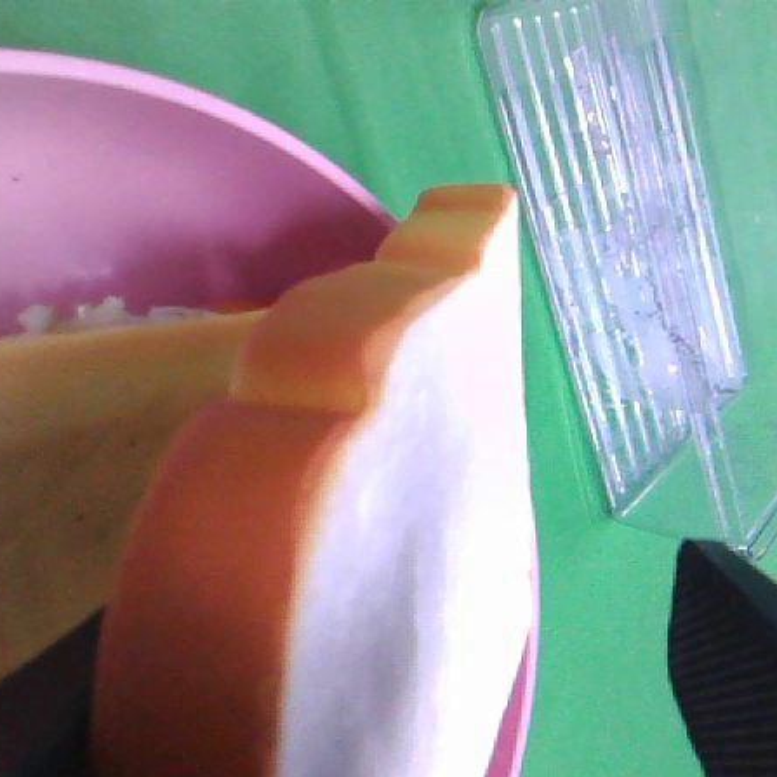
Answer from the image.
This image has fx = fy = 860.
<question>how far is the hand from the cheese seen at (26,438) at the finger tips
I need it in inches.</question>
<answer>2.6 in.</answer>
